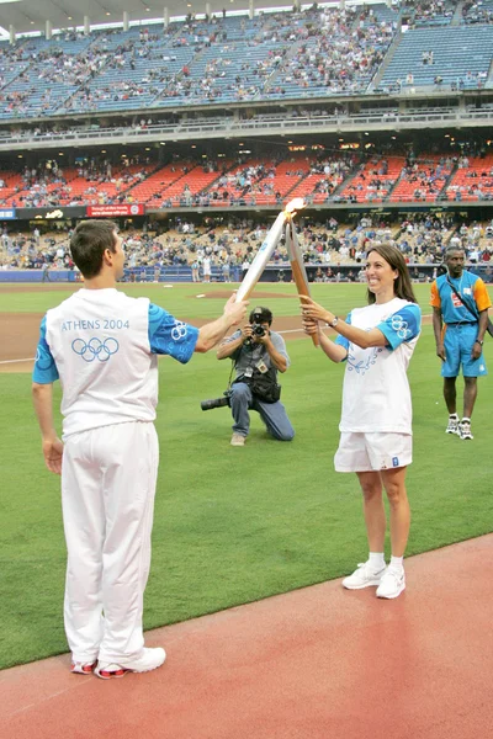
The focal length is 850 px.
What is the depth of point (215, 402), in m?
9.203
